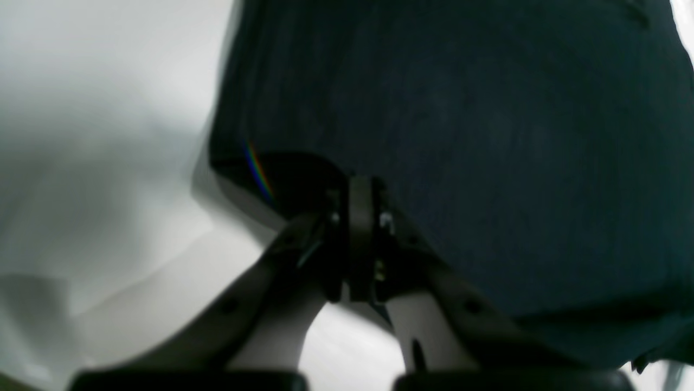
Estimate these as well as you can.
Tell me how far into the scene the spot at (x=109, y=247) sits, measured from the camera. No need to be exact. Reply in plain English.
Roughly 15 centimeters.

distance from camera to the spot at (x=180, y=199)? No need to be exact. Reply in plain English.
I'd estimate 16 centimeters.

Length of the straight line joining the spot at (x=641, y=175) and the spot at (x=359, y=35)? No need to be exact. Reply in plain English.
I get 32 centimeters.

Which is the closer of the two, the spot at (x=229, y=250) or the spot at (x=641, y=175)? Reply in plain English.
The closer one is the spot at (x=229, y=250).

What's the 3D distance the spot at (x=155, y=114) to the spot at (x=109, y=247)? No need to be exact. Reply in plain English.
About 7 centimeters apart.

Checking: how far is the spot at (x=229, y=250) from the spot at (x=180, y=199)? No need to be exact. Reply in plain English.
Approximately 4 centimeters.

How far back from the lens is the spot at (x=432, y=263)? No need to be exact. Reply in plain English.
The spot at (x=432, y=263) sits about 8 centimeters away.

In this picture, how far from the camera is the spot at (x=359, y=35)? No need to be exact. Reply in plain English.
Its depth is about 22 centimeters.

